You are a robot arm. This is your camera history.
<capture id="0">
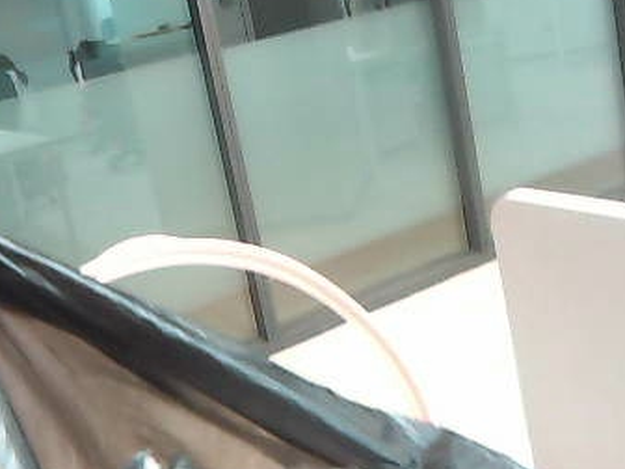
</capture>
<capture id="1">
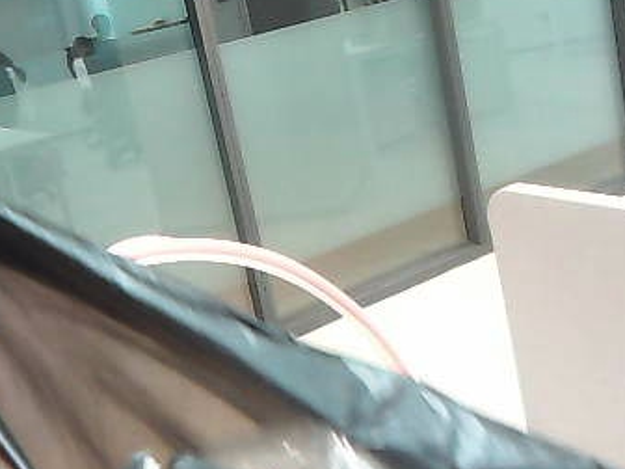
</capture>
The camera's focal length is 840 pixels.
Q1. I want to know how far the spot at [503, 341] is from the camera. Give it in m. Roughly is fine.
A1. 3.0 m

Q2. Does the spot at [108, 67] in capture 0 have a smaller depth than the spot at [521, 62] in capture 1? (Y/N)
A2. Y

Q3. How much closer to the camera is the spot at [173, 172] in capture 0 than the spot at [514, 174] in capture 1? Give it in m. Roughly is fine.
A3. 0.8 m

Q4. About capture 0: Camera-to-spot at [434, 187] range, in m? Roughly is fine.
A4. 3.6 m

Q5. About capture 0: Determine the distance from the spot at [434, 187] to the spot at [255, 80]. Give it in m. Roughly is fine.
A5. 0.9 m

